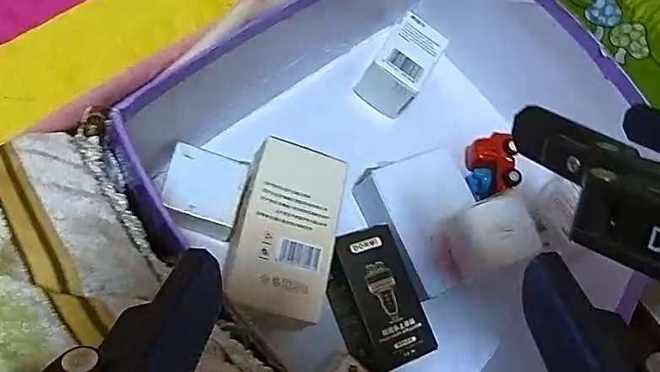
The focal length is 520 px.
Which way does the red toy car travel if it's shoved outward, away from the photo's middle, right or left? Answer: right
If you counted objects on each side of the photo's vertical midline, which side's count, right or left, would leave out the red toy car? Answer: left
